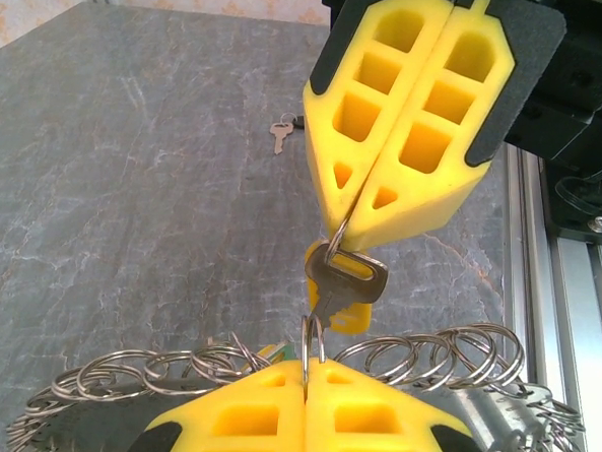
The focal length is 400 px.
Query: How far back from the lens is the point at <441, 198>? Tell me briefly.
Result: Around 3.8in.
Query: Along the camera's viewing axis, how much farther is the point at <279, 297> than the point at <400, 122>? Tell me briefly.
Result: Roughly 7.8in.
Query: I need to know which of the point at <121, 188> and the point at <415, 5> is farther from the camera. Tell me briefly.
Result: The point at <121, 188>.
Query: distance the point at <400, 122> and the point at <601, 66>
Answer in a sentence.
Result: It comes to 2.7in.
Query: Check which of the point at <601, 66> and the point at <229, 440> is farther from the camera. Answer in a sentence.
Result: That's the point at <601, 66>.
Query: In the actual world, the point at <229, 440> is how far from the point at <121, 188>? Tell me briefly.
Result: Around 14.4in, point to point.
